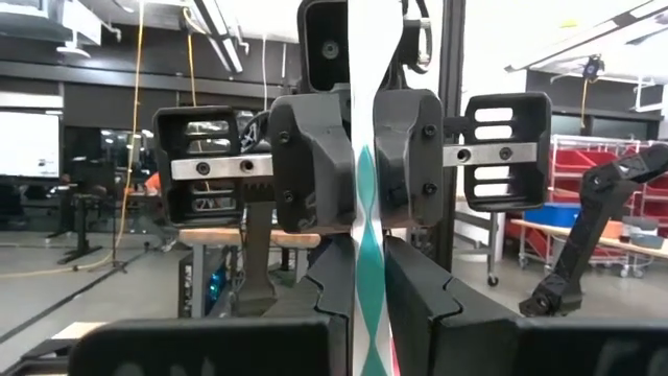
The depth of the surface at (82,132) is 431 cm.
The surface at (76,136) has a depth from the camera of 430 cm.
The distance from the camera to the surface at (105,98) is 437 cm.
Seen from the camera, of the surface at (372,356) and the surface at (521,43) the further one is the surface at (521,43).
